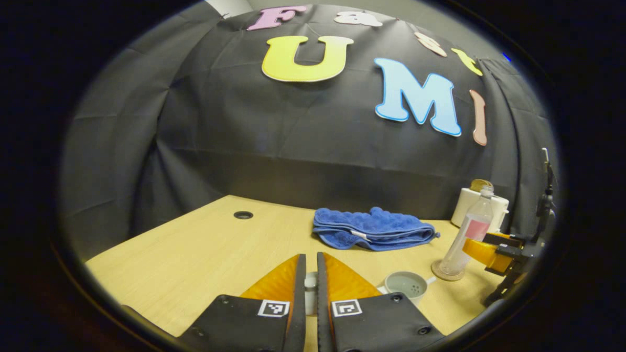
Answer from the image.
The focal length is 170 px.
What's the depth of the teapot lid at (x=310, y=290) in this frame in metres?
Its depth is about 0.082 m.

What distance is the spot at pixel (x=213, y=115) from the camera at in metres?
It's about 0.524 m away.

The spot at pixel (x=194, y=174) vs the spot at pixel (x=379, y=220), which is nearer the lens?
It looks like the spot at pixel (x=379, y=220) is nearer.

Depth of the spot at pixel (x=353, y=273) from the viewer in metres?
The depth is 0.097 m.

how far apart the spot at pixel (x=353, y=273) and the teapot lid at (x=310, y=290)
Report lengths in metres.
Somewhere around 0.034 m.

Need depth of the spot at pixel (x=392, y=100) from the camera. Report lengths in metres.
Its depth is about 0.505 m.

